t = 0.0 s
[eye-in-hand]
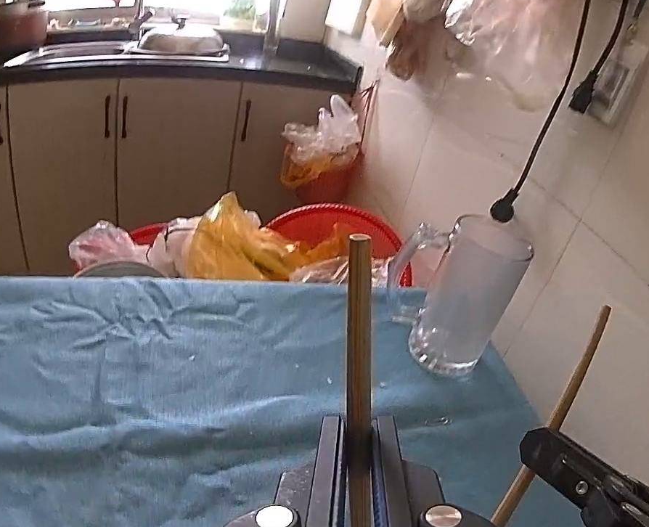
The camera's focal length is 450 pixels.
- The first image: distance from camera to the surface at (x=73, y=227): 1.321 m
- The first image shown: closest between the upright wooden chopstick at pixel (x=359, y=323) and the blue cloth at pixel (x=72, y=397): The upright wooden chopstick
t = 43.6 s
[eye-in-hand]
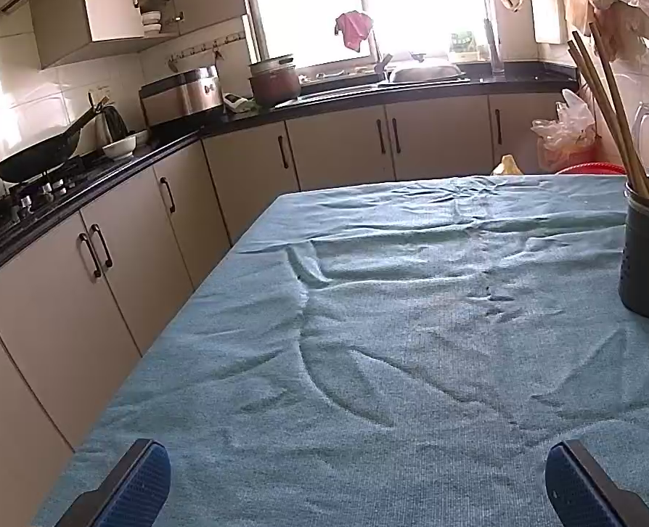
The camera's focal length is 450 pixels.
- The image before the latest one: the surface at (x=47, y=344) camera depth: 0.358 m
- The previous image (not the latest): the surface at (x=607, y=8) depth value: 0.421 m
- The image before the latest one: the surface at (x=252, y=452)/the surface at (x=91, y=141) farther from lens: The surface at (x=91, y=141)
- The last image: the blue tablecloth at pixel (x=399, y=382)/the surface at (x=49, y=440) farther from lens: The surface at (x=49, y=440)
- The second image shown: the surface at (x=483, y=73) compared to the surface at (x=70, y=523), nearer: The surface at (x=70, y=523)
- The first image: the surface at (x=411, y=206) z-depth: 0.941 m
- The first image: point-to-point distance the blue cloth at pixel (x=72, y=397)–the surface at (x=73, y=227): 1.204 m
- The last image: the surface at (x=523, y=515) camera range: 0.180 m
